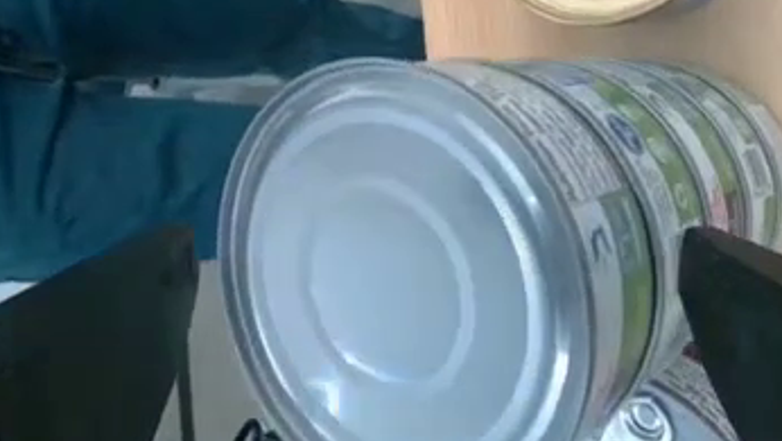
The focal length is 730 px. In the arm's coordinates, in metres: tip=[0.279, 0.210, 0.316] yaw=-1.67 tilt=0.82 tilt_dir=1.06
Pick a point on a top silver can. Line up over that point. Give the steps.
Top silver can: at (410, 324)
Spot straight below the gripper: (478, 241)
Error right in the image ≈ -0.013 m
Error up in the image ≈ -0.016 m
Image right, in the arm's axes = (cos(yaw), sin(yaw)) = (cos(-1.67), sin(-1.67)) = (-0.099, -0.995)
Image up, in the arm's axes = (-sin(yaw), cos(yaw)) = (0.995, -0.099)
Move = error right × image right + error up × image up = -0.013 × (-0.099, -0.995) + (-0.016) × (0.995, -0.099) = (-0.015, 0.015) m
New position = tip + move = (0.279, 0.210) + (-0.015, 0.015) = (0.264, 0.225) m
Distance to move = √((-0.015)² + 0.015²) = 0.021 m
Lined up already (within 0.02 m)? 0.021 ≥ 0.02, so no
